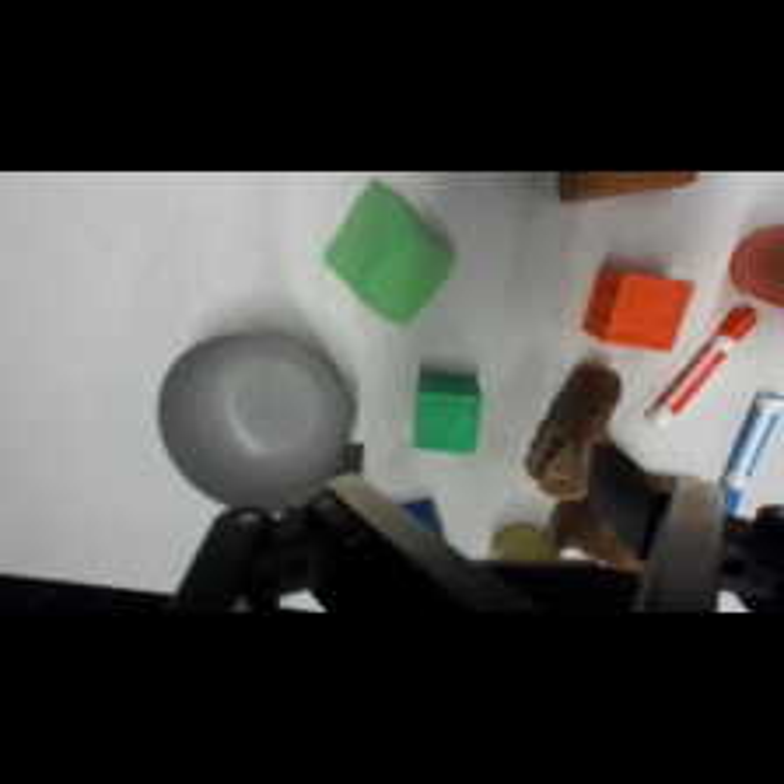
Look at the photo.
Q: A robot computes the horizontal offset from the green cube @ (383,250) to the orange cup in image pixels, with x increasing rightward. Is that offset positive or negative?
(A) negative
(B) positive
A: B
Q: If crop_x is updated from the orange cup's center x to the green cube @ (383,250)'s center x, does the crop move toward the right or left?
(A) left
(B) right
A: A
